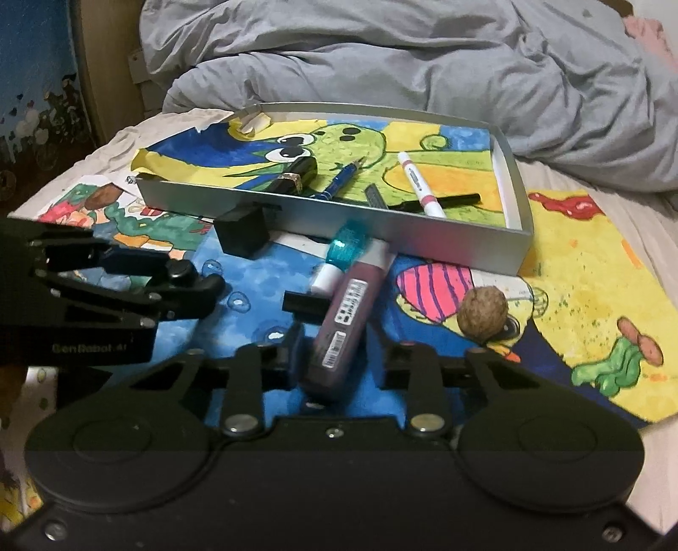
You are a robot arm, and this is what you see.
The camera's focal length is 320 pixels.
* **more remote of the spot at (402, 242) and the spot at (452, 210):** The spot at (452, 210)
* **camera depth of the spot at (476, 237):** 18 cm
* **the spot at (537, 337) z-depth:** 15 cm
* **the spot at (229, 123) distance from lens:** 37 cm
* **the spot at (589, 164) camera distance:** 27 cm
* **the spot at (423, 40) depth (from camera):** 36 cm
